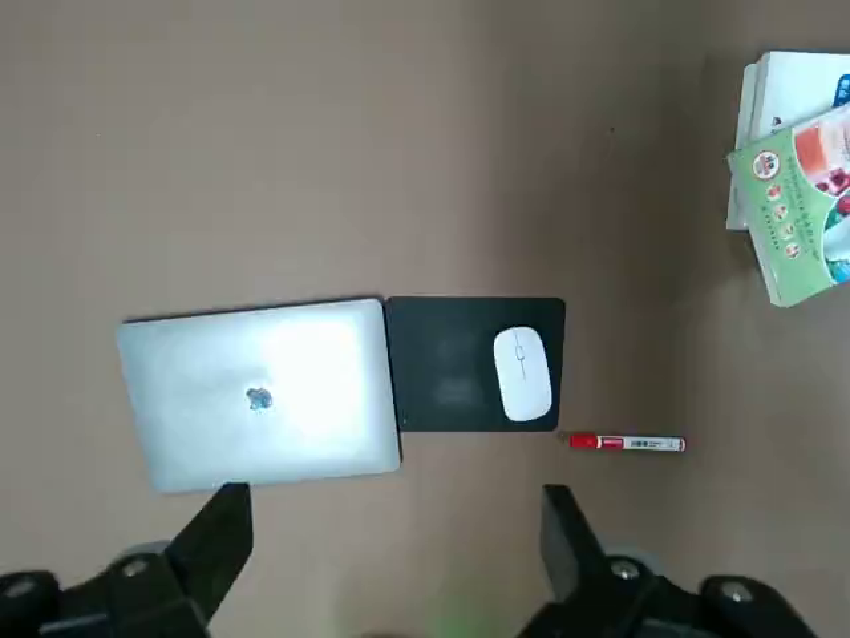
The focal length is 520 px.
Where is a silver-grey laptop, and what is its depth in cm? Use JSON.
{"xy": [272, 395], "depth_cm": 59.7}
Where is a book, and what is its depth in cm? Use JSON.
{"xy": [789, 87], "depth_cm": 51.3}
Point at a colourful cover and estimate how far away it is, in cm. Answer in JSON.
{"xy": [792, 173], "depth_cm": 52.6}
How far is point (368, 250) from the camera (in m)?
0.576
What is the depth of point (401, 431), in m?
0.620
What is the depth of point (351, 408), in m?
0.603
